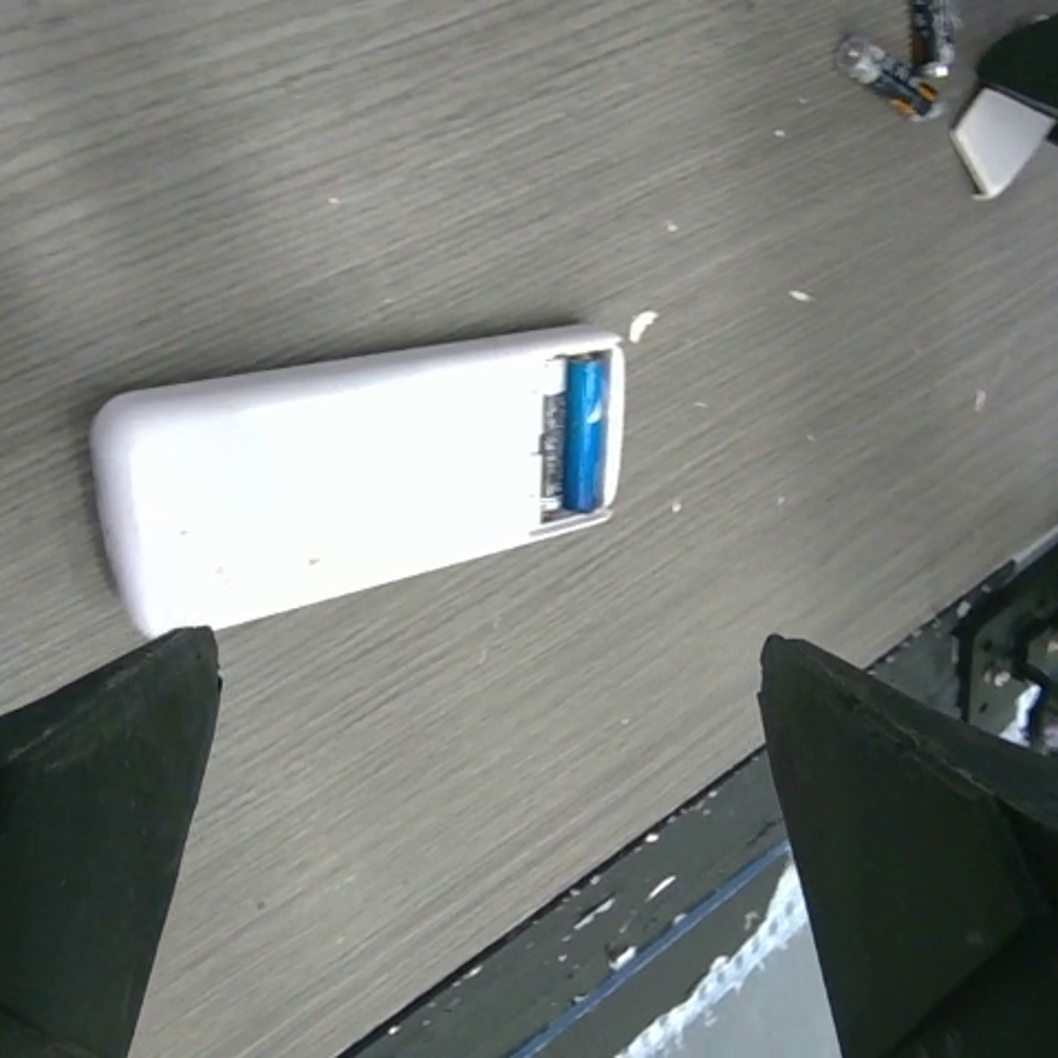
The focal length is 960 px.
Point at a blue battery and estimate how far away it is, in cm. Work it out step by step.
Pixel: (583, 452)
Edges: (582, 512), (588, 358)
Span in pixels = √((588 - 582)² + (512 - 358)²) = 154 px
Real span ≈ 4.2 cm
Depth = focal length · real span / span in pixels = 960 · 4.2 / 154 = 26.2 cm
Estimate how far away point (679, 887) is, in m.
0.386
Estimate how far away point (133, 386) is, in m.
0.199
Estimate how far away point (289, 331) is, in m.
0.213
